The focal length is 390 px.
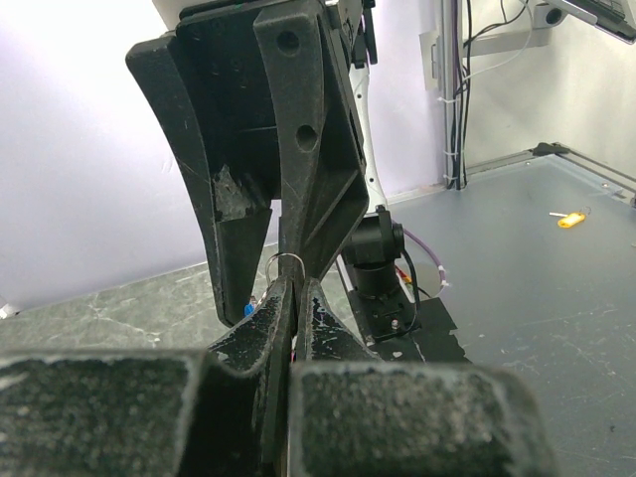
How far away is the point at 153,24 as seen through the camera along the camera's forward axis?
2.049 feet

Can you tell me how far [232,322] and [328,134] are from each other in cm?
9.0

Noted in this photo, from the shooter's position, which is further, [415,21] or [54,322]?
[54,322]

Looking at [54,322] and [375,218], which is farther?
[54,322]

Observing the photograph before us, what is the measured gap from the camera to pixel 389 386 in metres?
0.034

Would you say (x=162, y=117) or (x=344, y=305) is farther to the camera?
(x=344, y=305)

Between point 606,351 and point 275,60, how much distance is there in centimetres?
50.4

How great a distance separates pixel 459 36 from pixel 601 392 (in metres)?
0.596

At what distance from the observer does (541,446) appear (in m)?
0.032

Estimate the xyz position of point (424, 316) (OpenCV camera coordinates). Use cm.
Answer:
(15.1, 10.5, 54.4)

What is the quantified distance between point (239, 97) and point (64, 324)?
752mm

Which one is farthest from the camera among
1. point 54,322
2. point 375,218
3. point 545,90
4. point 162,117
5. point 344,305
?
point 545,90

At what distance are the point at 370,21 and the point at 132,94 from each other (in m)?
0.437

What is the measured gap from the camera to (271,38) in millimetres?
128

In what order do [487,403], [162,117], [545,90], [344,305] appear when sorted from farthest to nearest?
[545,90], [344,305], [162,117], [487,403]

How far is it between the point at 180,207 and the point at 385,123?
0.447 meters

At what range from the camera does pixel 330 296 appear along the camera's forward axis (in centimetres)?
63.0

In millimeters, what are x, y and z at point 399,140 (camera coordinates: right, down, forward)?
(171, -207, 800)

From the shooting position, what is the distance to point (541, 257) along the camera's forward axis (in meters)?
0.594

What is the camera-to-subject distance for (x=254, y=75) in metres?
0.153

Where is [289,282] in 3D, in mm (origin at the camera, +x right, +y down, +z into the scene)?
(-10, 15, 139)

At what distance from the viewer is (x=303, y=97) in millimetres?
136

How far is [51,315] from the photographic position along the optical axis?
760 mm
